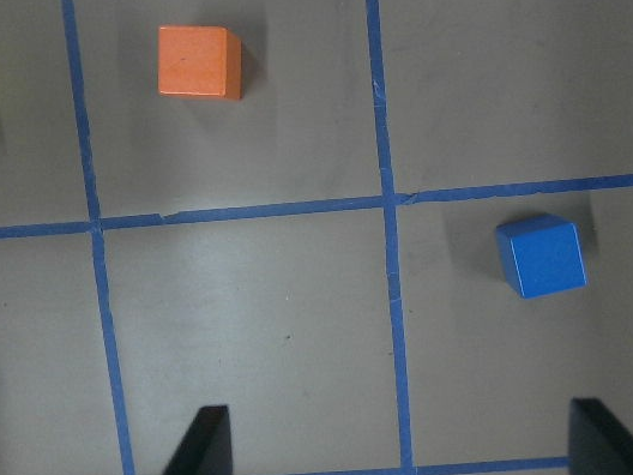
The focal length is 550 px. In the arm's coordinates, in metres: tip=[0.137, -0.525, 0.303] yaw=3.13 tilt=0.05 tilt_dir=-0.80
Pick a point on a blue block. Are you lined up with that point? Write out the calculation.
Blue block: pixel (540, 250)
Spot straight below the gripper: (382, 261)
Error right in the image: about 0.116 m
Error up in the image: about 0.014 m
Image right, in the arm's axes = (cos(yaw), sin(yaw)) = (cos(3.13), sin(3.13)) = (-1.000, 0.012)
Image up, in the arm's axes = (-sin(yaw), cos(yaw)) = (-0.012, -1.000)
Move = error right * image right + error up * image up = 0.116 * (-1.000, 0.012) + 0.014 * (-0.012, -1.000) = (-0.116, -0.013) m
New position = tip + move = (0.137, -0.525) + (-0.116, -0.013) = (0.021, -0.538) m
Distance to move = sqrt((-0.116)^2 + (-0.013)^2) = 0.117 m
Lined up (within 0.02 m)? 0.117 >= 0.02, so no
